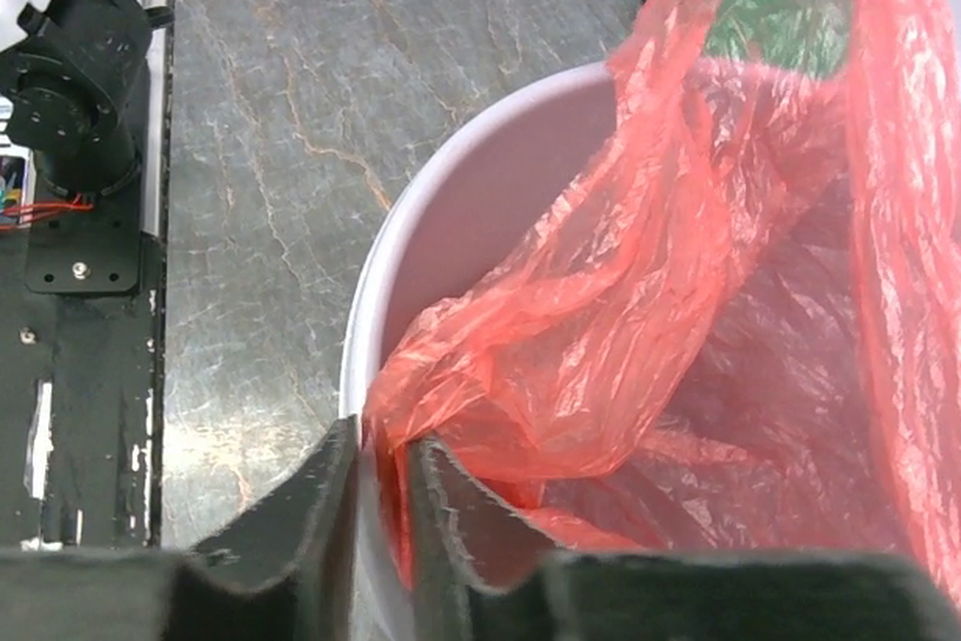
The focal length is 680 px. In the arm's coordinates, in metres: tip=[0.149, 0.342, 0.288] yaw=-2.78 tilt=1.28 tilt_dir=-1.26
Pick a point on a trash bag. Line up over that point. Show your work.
Trash bag: pixel (724, 396)
Going straight down, the gripper lands at: (381, 432)
Offset right in the picture ≈ 0.132 m
Offset up in the picture ≈ 0.036 m
Picture right, in the arm's axes = (cos(yaw), sin(yaw)) = (cos(-2.78), sin(-2.78)) = (-0.935, -0.354)
Picture up, in the arm's axes = (-sin(yaw), cos(yaw)) = (0.354, -0.935)
Move = offset right × picture right + offset up × picture up = 0.132 × (-0.935, -0.354) + 0.036 × (0.354, -0.935) = (-0.111, -0.080) m
Target = tip + move = (0.149, 0.342) + (-0.111, -0.080) = (0.038, 0.262) m
Length of the move = √((-0.111)² + (-0.080)²) = 0.137 m
Lined up to begin with (within 0.02 m)? 0.137 ≥ 0.02, so no
